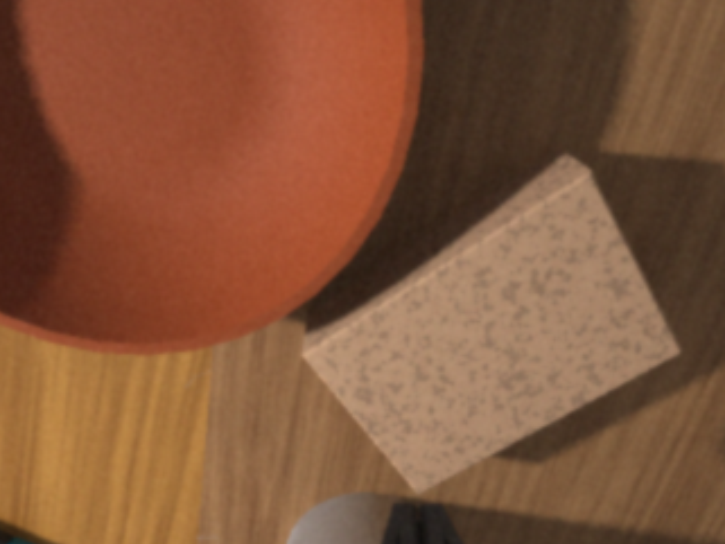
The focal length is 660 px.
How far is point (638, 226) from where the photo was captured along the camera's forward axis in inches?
7.21

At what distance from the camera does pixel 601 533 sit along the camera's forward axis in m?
0.221

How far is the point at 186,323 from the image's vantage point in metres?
0.160

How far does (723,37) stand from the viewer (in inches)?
6.60

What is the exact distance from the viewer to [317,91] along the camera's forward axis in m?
0.161

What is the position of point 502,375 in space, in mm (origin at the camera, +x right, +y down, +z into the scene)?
(36, 27, 168)

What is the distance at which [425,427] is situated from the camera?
0.173m

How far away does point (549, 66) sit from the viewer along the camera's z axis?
0.169 metres

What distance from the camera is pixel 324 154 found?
0.528 ft
